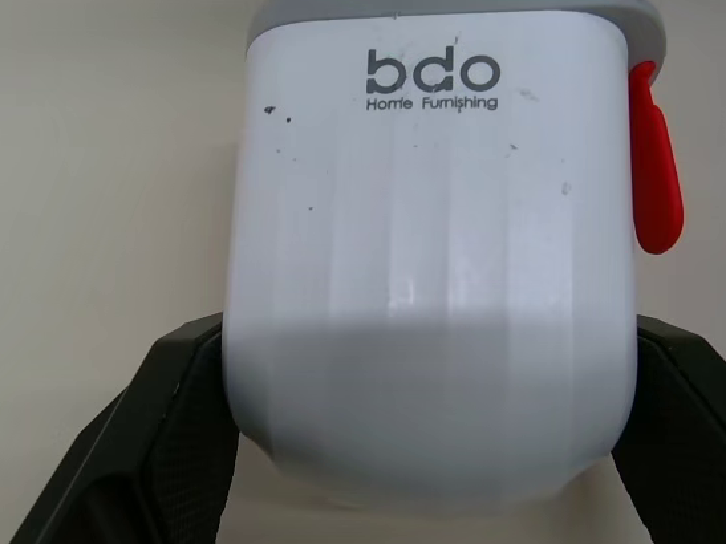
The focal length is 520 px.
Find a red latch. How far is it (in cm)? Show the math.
Position in the image: (654, 165)
Opposite edges: (648, 61), (661, 254)
Size in the image = √((661 - 648)² + (254 - 61)²) = 193 px
Real size ≈ 3.2 cm
Depth = focal length × real size / size in the image = 520 × 3.2 / 193 = 8.6 cm
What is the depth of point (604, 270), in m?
0.072
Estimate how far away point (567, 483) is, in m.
0.075
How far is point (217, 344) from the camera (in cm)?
8.0
